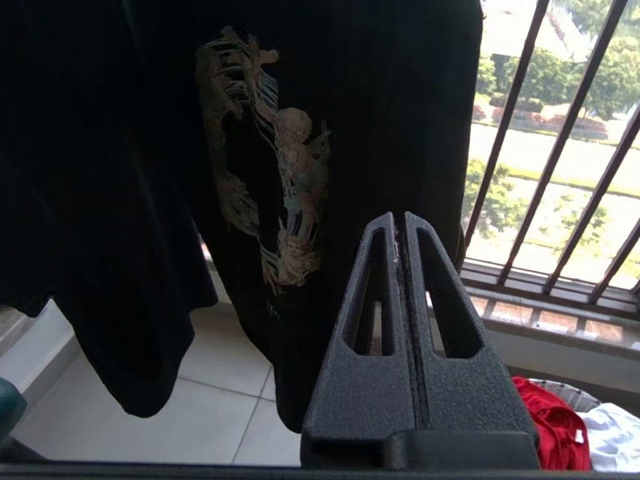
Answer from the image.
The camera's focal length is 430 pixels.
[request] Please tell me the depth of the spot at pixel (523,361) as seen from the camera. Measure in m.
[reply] The depth of the spot at pixel (523,361) is 1.30 m.
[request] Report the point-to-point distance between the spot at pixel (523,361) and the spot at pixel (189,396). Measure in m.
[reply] The 3D distance between the spot at pixel (523,361) and the spot at pixel (189,396) comes to 1.05 m.
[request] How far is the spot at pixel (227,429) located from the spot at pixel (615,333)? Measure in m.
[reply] From the spot at pixel (227,429) to the spot at pixel (615,333) it is 1.17 m.
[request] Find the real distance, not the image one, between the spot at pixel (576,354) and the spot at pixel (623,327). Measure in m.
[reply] The direct distance between the spot at pixel (576,354) and the spot at pixel (623,327) works out to 0.16 m.
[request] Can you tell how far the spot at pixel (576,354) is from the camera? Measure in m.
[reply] The spot at pixel (576,354) appears at a camera distance of 1.21 m.
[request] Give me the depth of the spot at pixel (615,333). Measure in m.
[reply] The distance between the lens and the spot at pixel (615,333) is 1.17 m.
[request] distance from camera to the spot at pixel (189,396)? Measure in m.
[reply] By my estimate, the spot at pixel (189,396) is 1.38 m from the camera.
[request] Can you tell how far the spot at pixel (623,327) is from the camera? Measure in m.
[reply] Looking through the camera, the spot at pixel (623,327) is about 1.18 m away.
